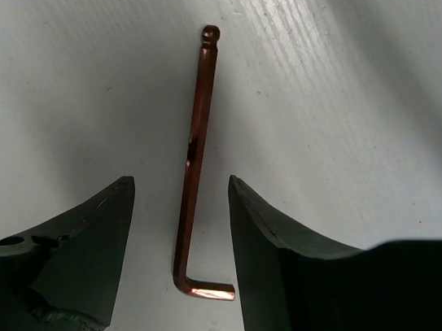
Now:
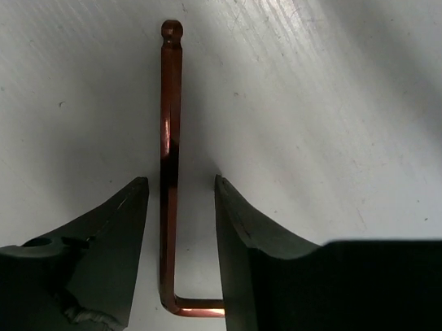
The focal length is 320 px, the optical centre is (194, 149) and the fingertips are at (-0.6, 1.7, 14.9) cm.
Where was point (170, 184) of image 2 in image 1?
[195, 170]
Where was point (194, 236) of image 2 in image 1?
[210, 219]
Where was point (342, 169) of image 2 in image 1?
[346, 168]
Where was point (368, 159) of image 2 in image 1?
[370, 161]
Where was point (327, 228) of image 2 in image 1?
[331, 222]
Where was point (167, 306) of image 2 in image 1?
[178, 284]
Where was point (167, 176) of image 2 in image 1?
[193, 163]
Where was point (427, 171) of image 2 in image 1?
[423, 176]
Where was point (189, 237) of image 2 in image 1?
[205, 220]
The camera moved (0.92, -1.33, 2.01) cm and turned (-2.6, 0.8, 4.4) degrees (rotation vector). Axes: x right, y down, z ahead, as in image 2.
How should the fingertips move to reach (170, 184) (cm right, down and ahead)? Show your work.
Match in image 1: (195, 170)
Lens distortion: small
Without the rotation = (195, 170) rotated by (2.6, -0.8, -4.4) degrees = (192, 155)
Shift in y = 155 - 184 = -29 px
Pixels from centre = 155 - 149 = 6 px
Depth = (focal length · move down - pixels from centre · move ahead) / shift = (320 · (-1.33) - 6 · 2.01) / (-29) = (-425.6 - 12.06) / (-29) = -437.66 / (-29) = 15.1 cm
Right of the camera = (x - centre x) · depth / focal length = (170 - 194) · 15.1 / 320 = -1.1 cm
Down from the camera = (y - centre y) · depth / focal length = (184 - 149) · 15.1 / 320 = 1.7 cm
From the fingertips = (right, down, depth) - fingertips = (-1.1, 1.7, 15.1) - (-0.6, 1.7, 14.9) = (-0.5, 0.0, 0.2) cm
If I closed now, would that point be between the fingertips? yes
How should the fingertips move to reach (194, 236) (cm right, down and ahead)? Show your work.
Match in image 1: (210, 219)
Lens distortion: small
Without the rotation = (210, 219) rotated by (2.6, -0.8, -4.4) degrees = (210, 203)
Shift in y = 203 - 236 = -33 px
Pixels from centre = 203 - 149 = 54 px
Depth = (focal length · move down - pixels from centre · move ahead) / shift = (320 · (-1.33) - 54 · 2.01) / (-33) = (-425.6 - 108.54) / (-33) = -534.14 / (-33) = 16.2 cm
Right of the camera = (x - centre x) · depth / focal length = (194 - 194) · 16.2 / 320 = 0.0 cm
Down from the camera = (y - centre y) · depth / focal length = (236 - 149) · 16.2 / 320 = 4.4 cm
From the fingertips = (right, down, depth) - fingertips = (0.0, 4.4, 16.2) - (-0.6, 1.7, 14.9) = (0.6, 2.7, 1.3) cm
If I closed now, would that point be between the fingertips? no
